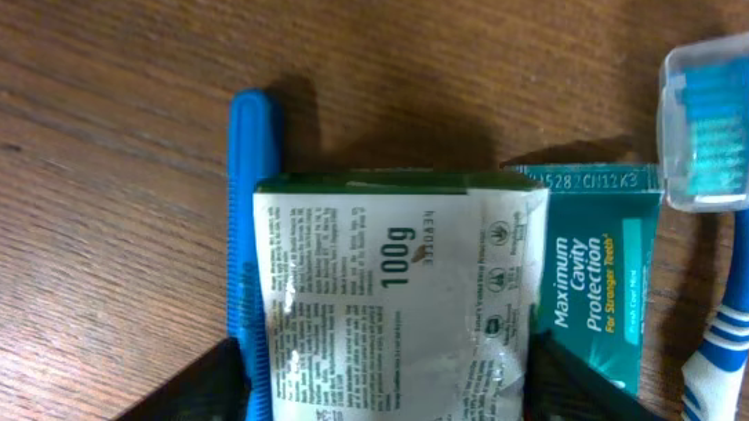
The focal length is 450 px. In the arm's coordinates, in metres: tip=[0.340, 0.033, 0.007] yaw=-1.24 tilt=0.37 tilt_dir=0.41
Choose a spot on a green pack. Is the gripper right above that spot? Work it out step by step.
Green pack: pixel (604, 199)
Spot straight below the gripper: (385, 360)
Offset right in the picture ≈ 0.048 m
Offset up in the picture ≈ 0.034 m
Picture right, in the arm's axes = (cos(yaw), sin(yaw)) = (cos(-1.24), sin(-1.24)) = (0.325, -0.946)
Picture up, in the arm's axes = (-sin(yaw), cos(yaw)) = (0.946, 0.325)
Move = offset right × picture right + offset up × picture up = 0.048 × (0.325, -0.946) + 0.034 × (0.946, 0.325) = (0.048, -0.034) m
Goal = tip + move = (0.340, 0.033) + (0.048, -0.034) = (0.388, -0.001) m
Distance to move = √(0.048² + (-0.034)²) = 0.059 m
Lined up (within 0.02 m)? 0.059 ≥ 0.02, so no
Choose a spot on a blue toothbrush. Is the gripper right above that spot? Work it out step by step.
Blue toothbrush: pixel (255, 118)
Spot straight below the gripper: (385, 360)
Offset right in the picture ≈ -0.030 m
Offset up in the picture ≈ 0.052 m
Picture right, in the arm's axes = (cos(yaw), sin(yaw)) = (cos(-1.24), sin(-1.24)) = (0.325, -0.946)
Picture up, in the arm's axes = (-sin(yaw), cos(yaw)) = (0.946, 0.325)
Move = offset right × picture right + offset up × picture up = -0.030 × (0.325, -0.946) + 0.052 × (0.946, 0.325) = (0.039, 0.045) m
Goal = tip + move = (0.340, 0.033) + (0.039, 0.045) = (0.379, 0.078) m
Distance to move = √(0.039² + 0.045²) = 0.060 m
Lined up (within 0.02 m)? 0.060 ≥ 0.02, so no
